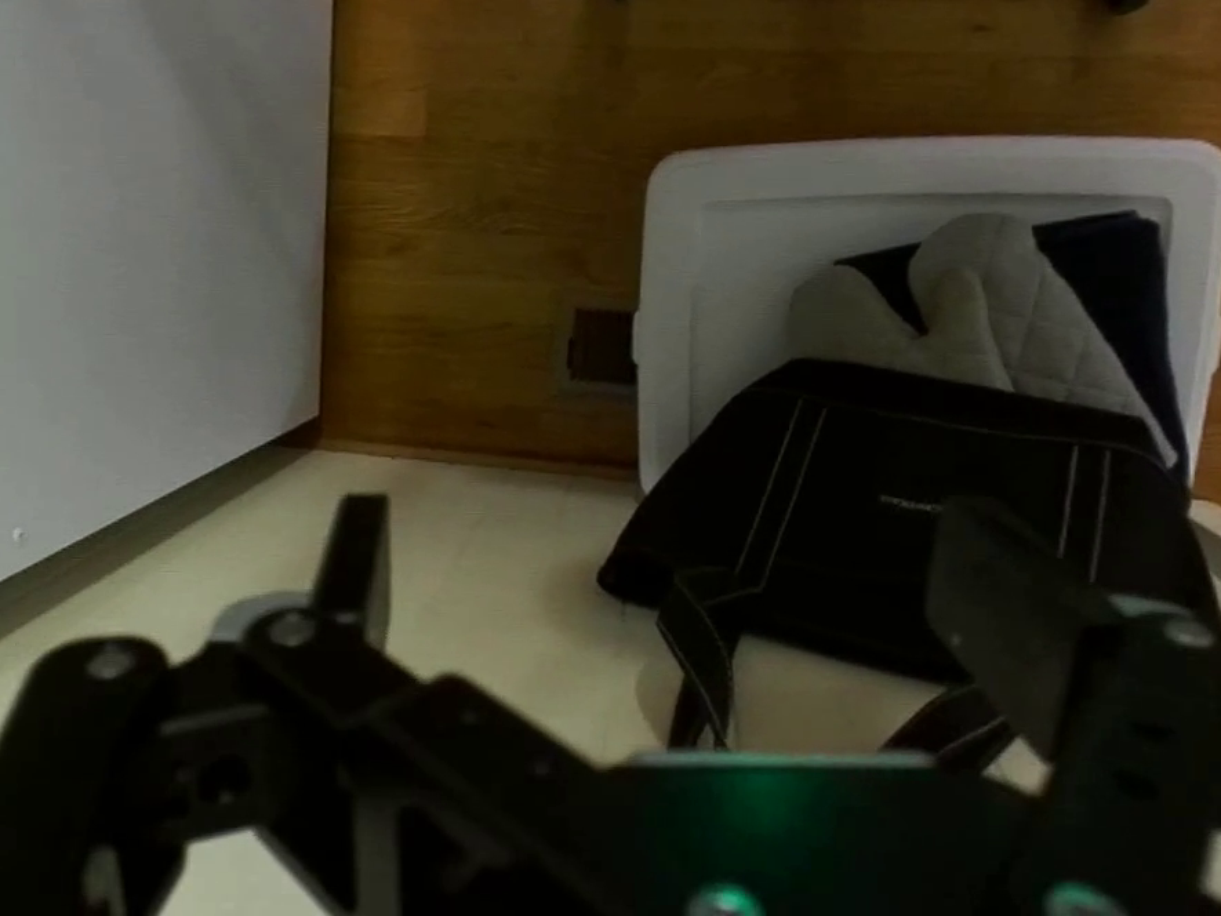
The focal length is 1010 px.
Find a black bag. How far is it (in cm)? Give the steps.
Pixel: (773, 545)
Endpoints: (604, 590), (1158, 455)
Size in the image = √((1158 − 604)² + (590 − 455)²) = 570 px
Physical size ≈ 48.8 cm
Depth = focal length × physical size / size in the image = 1010 × 48.8 / 570 = 86.5 cm
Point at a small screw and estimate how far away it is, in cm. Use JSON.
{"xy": [289, 631], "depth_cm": 11.4}
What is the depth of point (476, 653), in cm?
80.7
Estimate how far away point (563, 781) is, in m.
0.084
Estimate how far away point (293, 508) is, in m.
1.135
